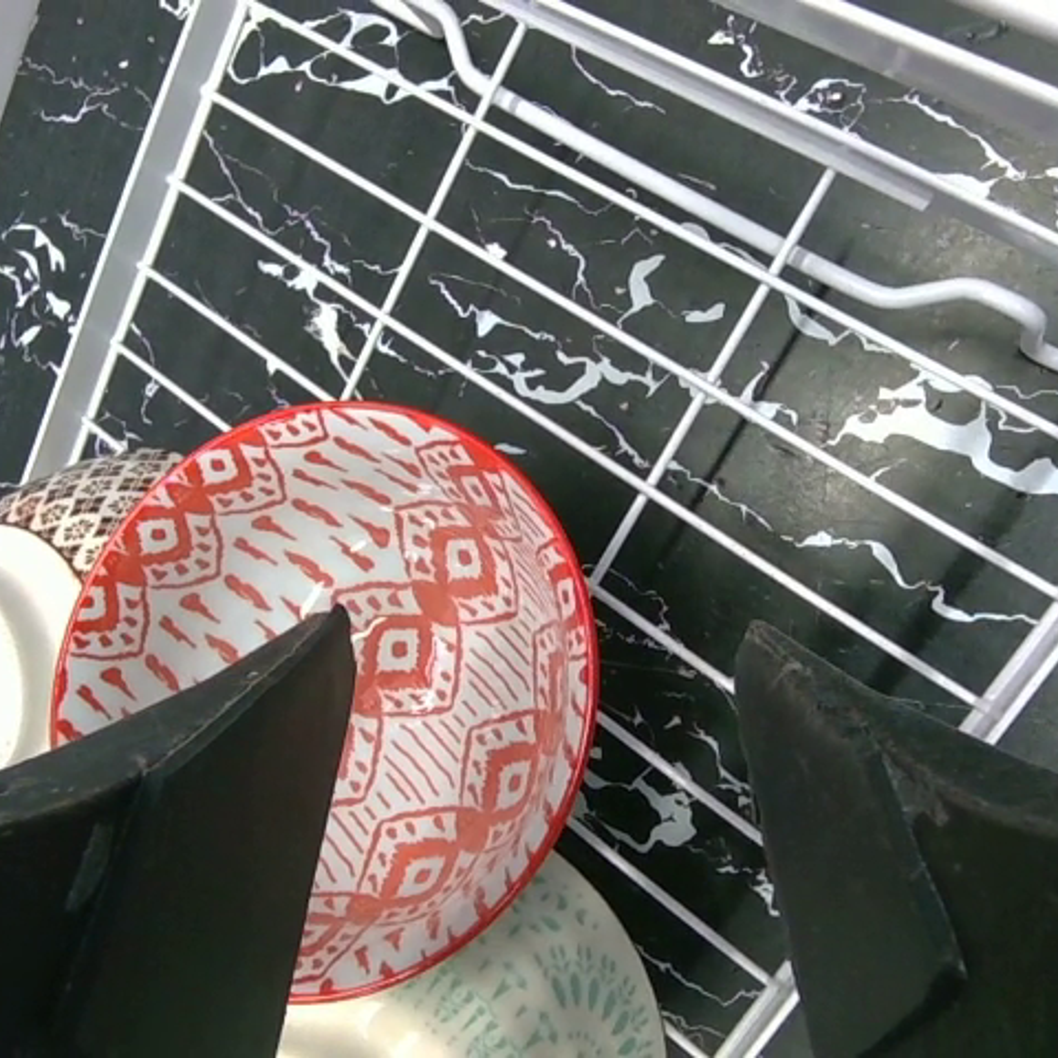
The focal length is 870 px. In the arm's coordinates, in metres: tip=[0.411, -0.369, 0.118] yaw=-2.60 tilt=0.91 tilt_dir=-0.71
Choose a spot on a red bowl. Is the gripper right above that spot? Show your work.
Red bowl: at (369, 508)
Going straight down, the gripper lands at: (570, 633)
Offset right in the picture ≈ -0.064 m
Offset up in the picture ≈ 0.024 m
Picture right, in the arm's axes = (cos(yaw), sin(yaw)) = (cos(-2.60), sin(-2.60)) = (-0.857, -0.516)
Picture up, in the arm's axes = (-sin(yaw), cos(yaw)) = (0.516, -0.857)
Move = offset right · picture right + offset up · picture up = -0.064 · (-0.857, -0.516) + 0.024 · (0.516, -0.857) = (0.067, 0.012) m
Goal = tip + move = (0.411, -0.369) + (0.067, 0.012) = (0.478, -0.357) m
Length of the move = √(0.067² + 0.012²) = 0.068 m
Lined up (within 0.02 m)? 0.068 ≥ 0.02, so no
